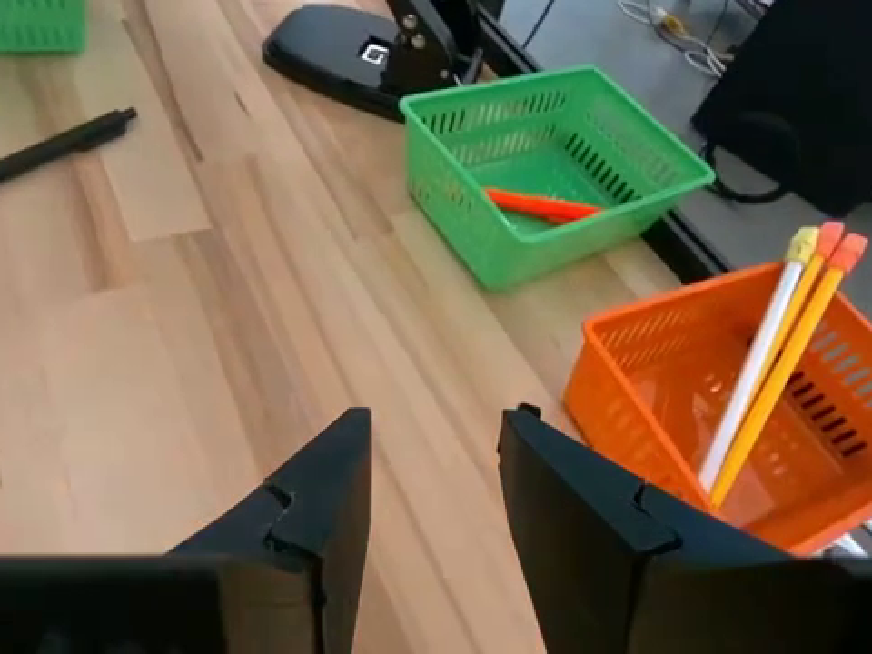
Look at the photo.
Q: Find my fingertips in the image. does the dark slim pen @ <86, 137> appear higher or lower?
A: higher
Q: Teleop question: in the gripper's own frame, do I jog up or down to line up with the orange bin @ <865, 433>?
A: down
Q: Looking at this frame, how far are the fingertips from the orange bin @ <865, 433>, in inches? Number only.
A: 11
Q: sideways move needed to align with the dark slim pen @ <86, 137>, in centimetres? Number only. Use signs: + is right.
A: -18
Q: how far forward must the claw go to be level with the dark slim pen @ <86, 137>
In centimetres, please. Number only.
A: 25
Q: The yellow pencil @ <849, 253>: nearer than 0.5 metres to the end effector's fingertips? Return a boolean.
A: true
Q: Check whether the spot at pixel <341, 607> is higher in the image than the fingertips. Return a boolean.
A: false
